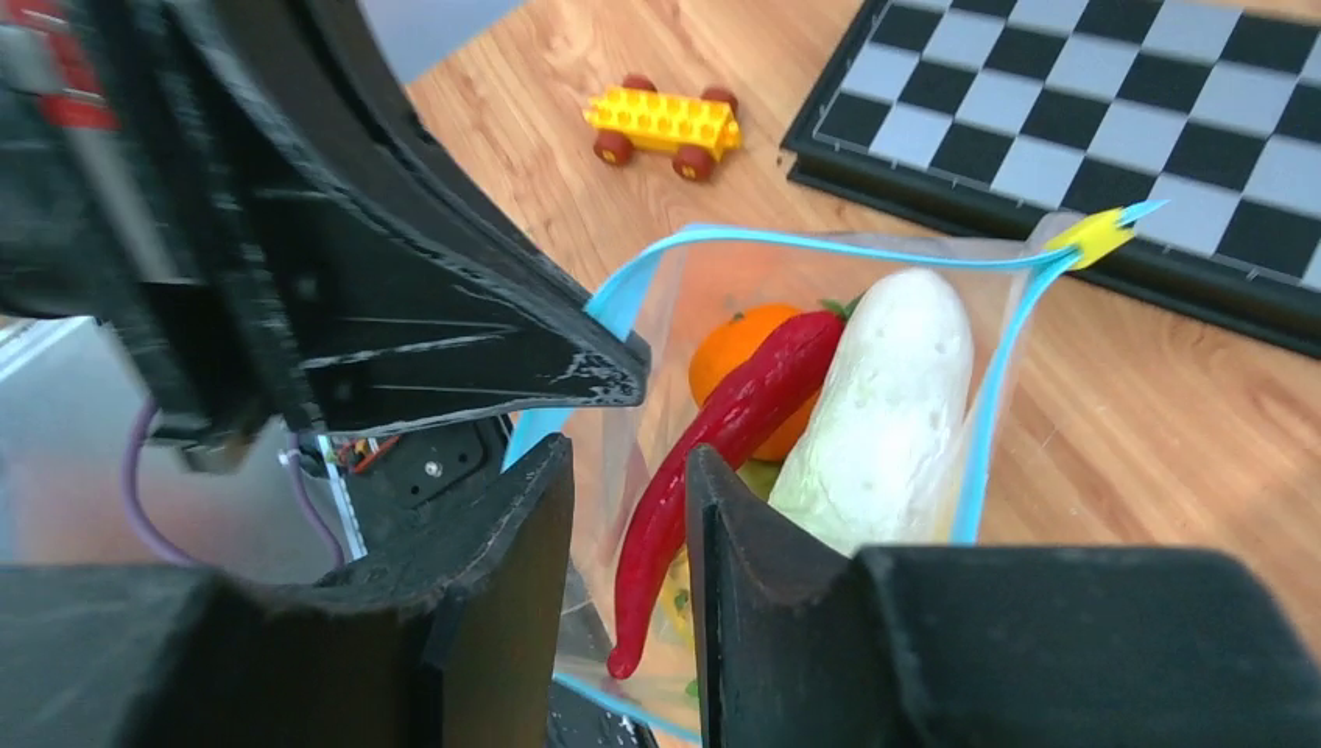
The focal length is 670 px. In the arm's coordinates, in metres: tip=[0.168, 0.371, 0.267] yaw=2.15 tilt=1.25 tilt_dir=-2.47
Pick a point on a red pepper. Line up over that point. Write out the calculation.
Red pepper: at (764, 390)
Where the gripper would land: (773, 552)
Gap right in the picture ≈ 0.016 m
Gap up in the picture ≈ 0.049 m
Picture right, in the arm's axes = (cos(yaw), sin(yaw)) = (cos(2.15), sin(2.15)) = (-0.547, 0.837)
Picture up, in the arm's axes = (-sin(yaw), cos(yaw)) = (-0.837, -0.547)
Move = gap right × picture right + gap up × picture up = 0.016 × (-0.547, 0.837) + 0.049 × (-0.837, -0.547) = (-0.050, -0.013) m
Target = tip + move = (0.168, 0.371) + (-0.050, -0.013) = (0.118, 0.358) m
Distance to move = √((-0.050)² + (-0.013)²) = 0.052 m
Already lined up (within 0.02 m)? 0.052 ≥ 0.02, so no
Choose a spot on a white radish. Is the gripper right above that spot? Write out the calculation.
White radish: at (860, 486)
Where the gripper would land: (773, 552)
Gap right in the picture ≈ 0.049 m
Gap up in the picture ≈ 0.004 m
Picture right, in the arm's axes = (cos(yaw), sin(yaw)) = (cos(2.15), sin(2.15)) = (-0.547, 0.837)
Picture up, in the arm's axes = (-sin(yaw), cos(yaw)) = (-0.837, -0.547)
Move = gap right × picture right + gap up × picture up = 0.049 × (-0.547, 0.837) + 0.004 × (-0.837, -0.547) = (-0.030, 0.039) m
Target = tip + move = (0.168, 0.371) + (-0.030, 0.039) = (0.138, 0.410) m
Distance to move = √((-0.030)² + 0.039²) = 0.049 m
Lined up (within 0.02 m)? 0.049 ≥ 0.02, so no
